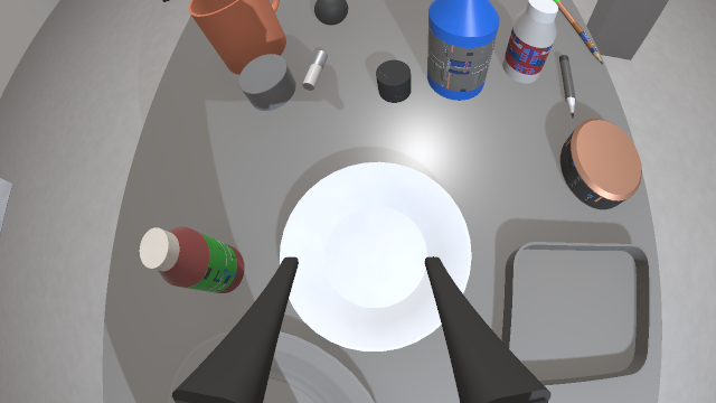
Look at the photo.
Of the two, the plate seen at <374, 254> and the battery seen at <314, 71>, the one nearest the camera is the plate.
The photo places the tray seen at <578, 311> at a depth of 0.231 m.
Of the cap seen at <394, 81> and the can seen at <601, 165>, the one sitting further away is the cap.
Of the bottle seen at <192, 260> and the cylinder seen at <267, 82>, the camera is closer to the bottle.
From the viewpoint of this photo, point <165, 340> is 0.280 m away.
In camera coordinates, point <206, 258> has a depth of 0.232 m.
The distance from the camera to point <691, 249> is 0.731 m.
